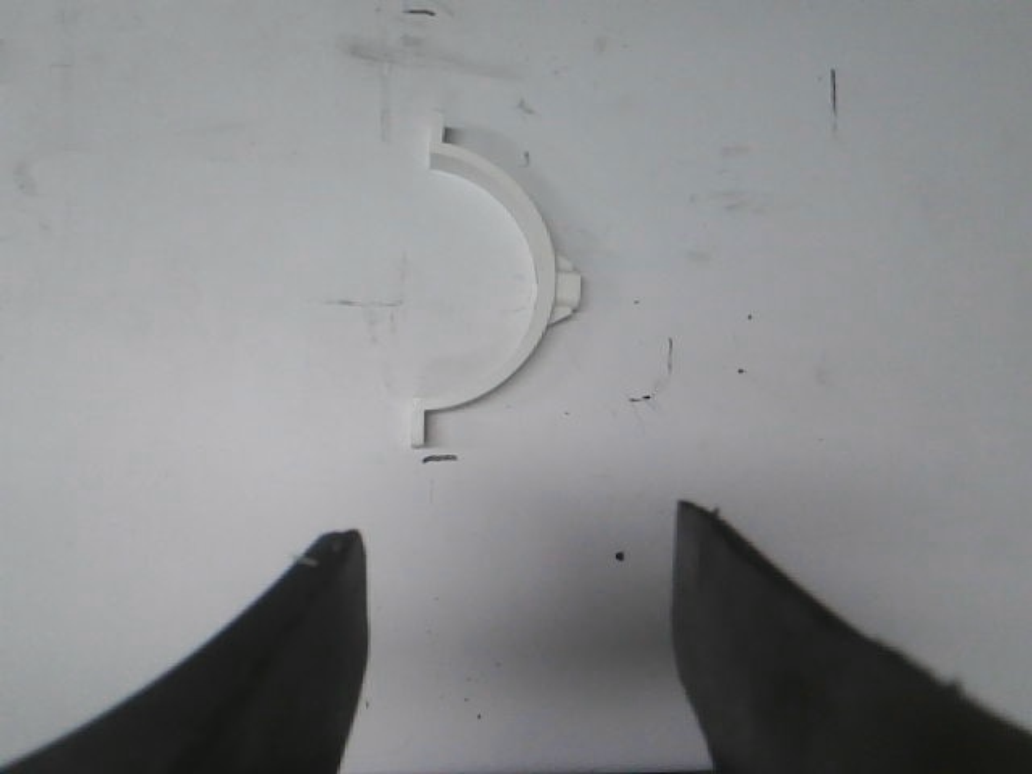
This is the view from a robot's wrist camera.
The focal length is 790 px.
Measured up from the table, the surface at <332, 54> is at 0.0 cm.
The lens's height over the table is 36.0 cm.
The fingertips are 24.2 cm off the table.
